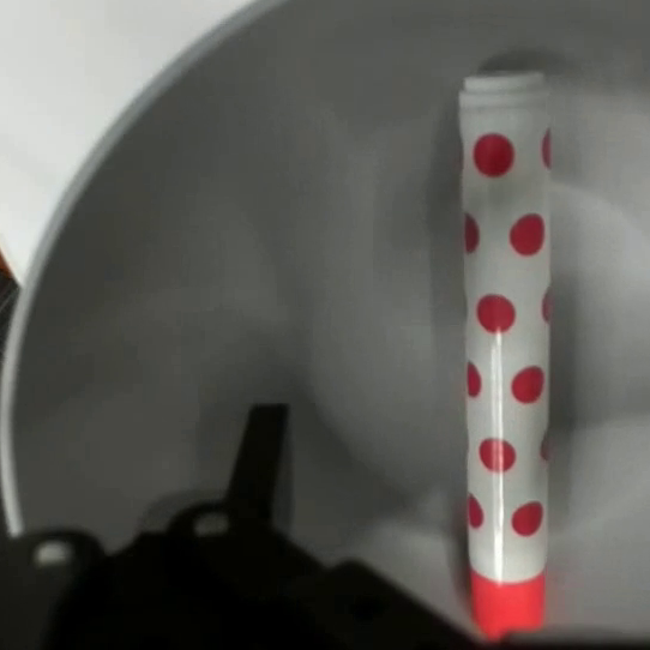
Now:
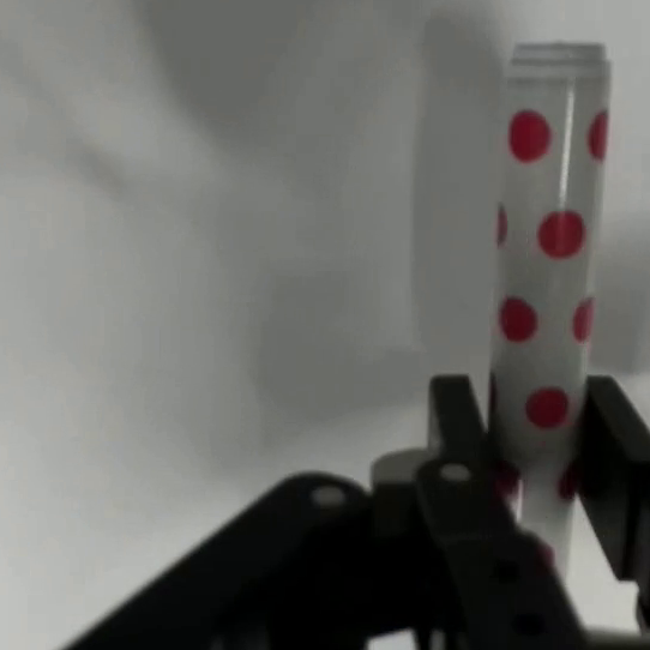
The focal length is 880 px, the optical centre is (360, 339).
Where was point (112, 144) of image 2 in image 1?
out of view
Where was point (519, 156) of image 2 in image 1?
moved
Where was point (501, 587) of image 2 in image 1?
on the gripper
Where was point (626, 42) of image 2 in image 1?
out of view
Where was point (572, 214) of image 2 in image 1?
moved
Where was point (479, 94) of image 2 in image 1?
out of view
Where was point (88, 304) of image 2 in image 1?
out of view
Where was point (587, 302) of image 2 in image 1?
moved
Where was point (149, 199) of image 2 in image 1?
out of view
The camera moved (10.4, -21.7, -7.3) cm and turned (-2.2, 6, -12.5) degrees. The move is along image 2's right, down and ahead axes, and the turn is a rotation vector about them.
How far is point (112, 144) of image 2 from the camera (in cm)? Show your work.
Same point in image 1: out of view, so can't triangulate
Depth: about 18.0 cm
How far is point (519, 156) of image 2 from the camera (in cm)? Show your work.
Same point in image 1: it moved, so can't triangulate
Depth: about 14.2 cm
